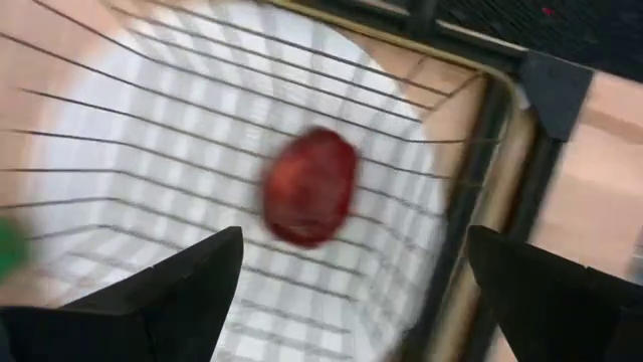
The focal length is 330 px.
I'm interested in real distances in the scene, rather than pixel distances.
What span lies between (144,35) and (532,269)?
0.33 m

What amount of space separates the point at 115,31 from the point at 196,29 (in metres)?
0.07

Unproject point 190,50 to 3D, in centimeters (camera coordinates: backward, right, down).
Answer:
(-28.2, -11.6, -11.6)

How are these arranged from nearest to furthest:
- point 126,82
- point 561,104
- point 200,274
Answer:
point 200,274, point 561,104, point 126,82

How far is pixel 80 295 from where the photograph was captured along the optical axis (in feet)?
0.99

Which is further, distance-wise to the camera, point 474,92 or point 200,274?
point 474,92

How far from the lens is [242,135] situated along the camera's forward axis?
28.8cm

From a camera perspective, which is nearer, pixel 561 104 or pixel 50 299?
pixel 561 104

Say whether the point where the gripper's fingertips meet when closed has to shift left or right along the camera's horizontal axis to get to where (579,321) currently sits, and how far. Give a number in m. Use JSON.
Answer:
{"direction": "right", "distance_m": 0.041}

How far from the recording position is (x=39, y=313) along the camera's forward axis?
40 millimetres

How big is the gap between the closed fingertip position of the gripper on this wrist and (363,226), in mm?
185

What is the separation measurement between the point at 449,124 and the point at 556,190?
0.357 ft

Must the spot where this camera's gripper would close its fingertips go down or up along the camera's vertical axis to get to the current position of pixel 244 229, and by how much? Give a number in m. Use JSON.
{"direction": "down", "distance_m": 0.024}

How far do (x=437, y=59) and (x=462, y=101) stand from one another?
0.138 ft

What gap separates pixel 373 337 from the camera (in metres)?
0.30

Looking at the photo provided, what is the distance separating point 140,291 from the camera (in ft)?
0.21

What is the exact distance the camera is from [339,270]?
0.29 m

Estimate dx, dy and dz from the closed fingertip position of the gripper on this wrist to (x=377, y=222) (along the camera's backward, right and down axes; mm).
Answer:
(-181, 38, 17)

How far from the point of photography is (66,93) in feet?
0.95

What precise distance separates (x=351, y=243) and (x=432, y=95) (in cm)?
14.9

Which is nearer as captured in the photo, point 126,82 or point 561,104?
point 561,104

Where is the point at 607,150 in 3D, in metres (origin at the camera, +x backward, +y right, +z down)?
(-0.282, 0.249, -0.029)

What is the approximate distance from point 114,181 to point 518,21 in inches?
14.87

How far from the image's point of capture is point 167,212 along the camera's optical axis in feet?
0.96

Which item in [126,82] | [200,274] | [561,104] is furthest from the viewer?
[126,82]

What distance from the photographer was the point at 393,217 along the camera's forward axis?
28.9cm

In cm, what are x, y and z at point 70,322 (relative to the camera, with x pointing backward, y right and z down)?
(-4.3, -3.4, 1.9)
